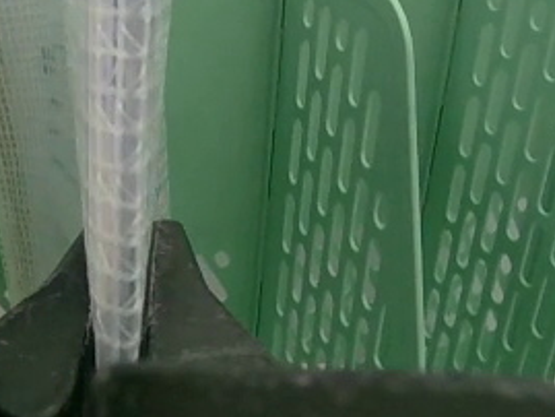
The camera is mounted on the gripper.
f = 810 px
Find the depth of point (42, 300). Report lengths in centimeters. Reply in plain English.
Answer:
In this image, the depth of point (42, 300) is roughly 10.0 cm.
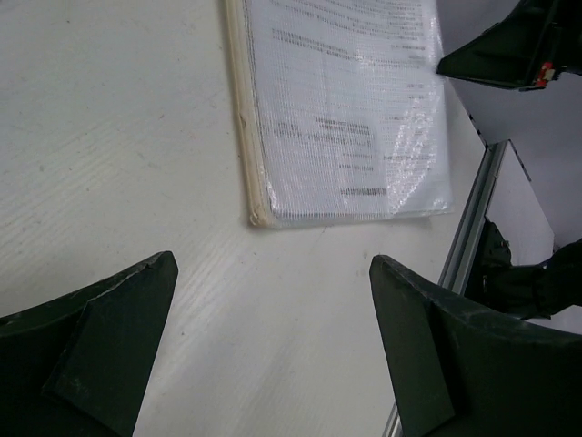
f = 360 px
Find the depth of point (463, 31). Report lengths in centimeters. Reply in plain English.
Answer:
In this image, the depth of point (463, 31) is roughly 50.9 cm.
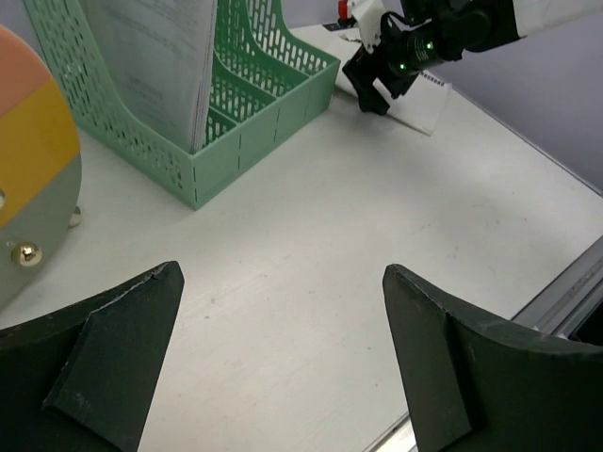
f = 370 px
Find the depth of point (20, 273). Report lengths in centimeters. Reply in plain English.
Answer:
In this image, the depth of point (20, 273) is roughly 34.8 cm.
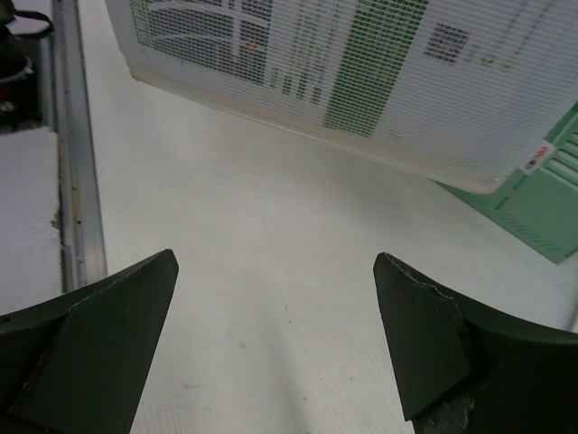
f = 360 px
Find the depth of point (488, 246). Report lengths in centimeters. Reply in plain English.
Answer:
In this image, the depth of point (488, 246) is roughly 37.8 cm.
